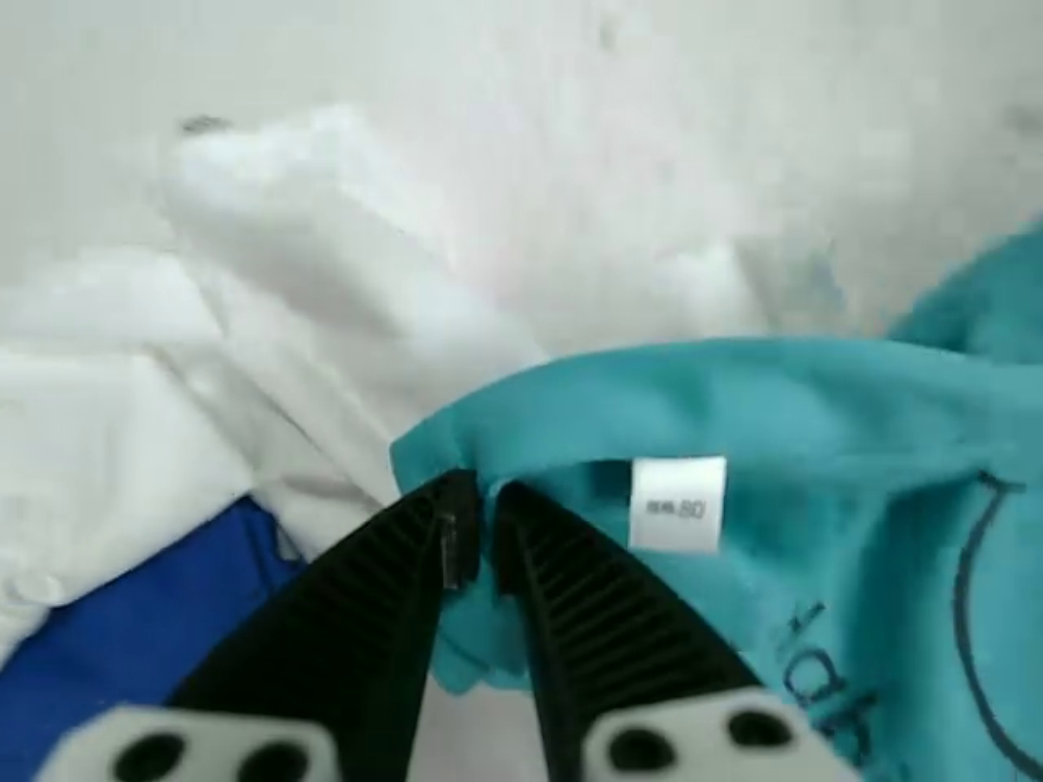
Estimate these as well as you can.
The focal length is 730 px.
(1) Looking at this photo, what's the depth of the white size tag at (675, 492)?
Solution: 0.13 m
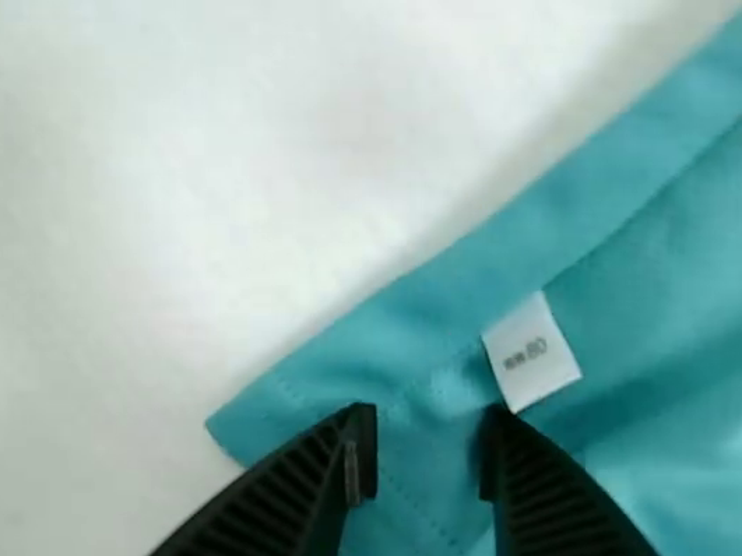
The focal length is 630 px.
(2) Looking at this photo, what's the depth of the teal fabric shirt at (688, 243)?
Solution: 0.12 m
